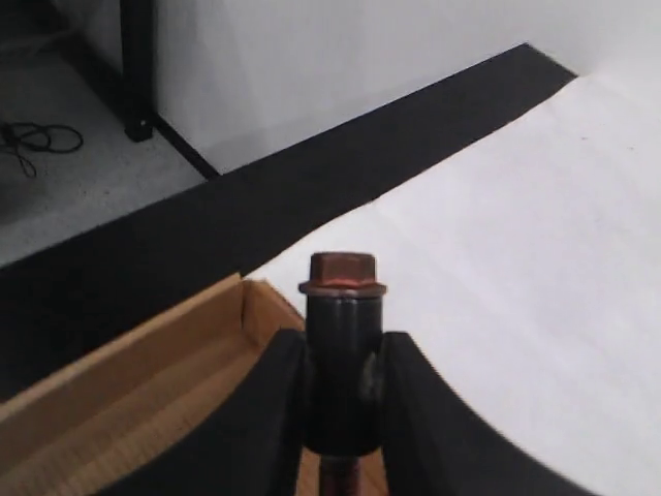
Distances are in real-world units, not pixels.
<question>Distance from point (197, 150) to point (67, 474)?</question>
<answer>1.133 m.</answer>
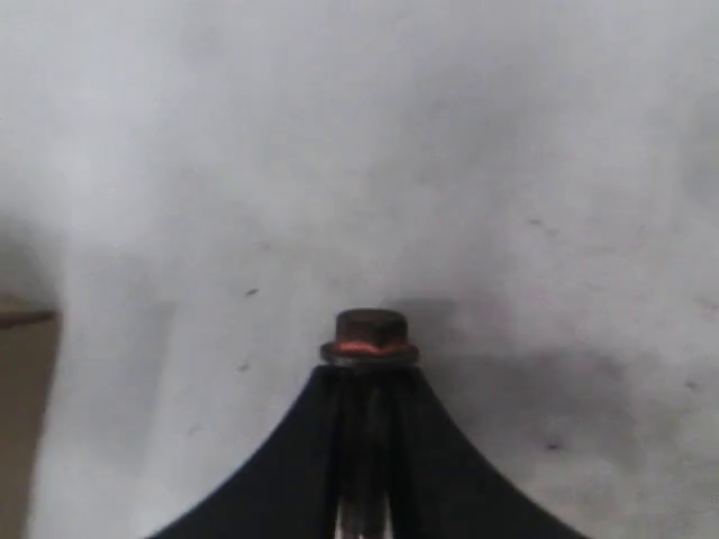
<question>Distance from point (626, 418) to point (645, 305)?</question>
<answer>0.024 m.</answer>
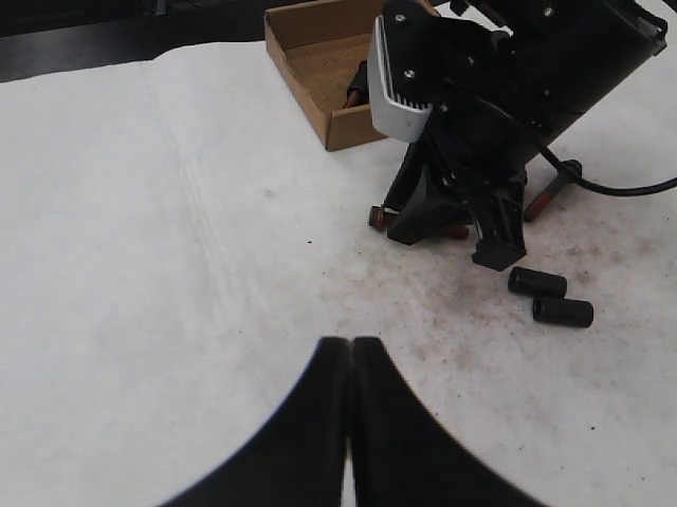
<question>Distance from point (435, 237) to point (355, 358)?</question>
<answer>0.288 m.</answer>
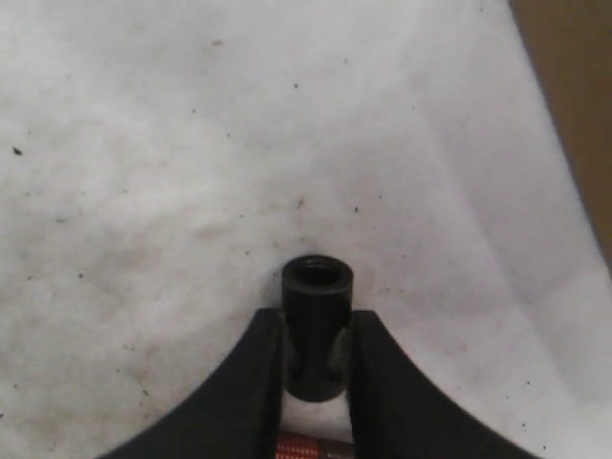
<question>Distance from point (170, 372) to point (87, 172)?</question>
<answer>0.059 m.</answer>
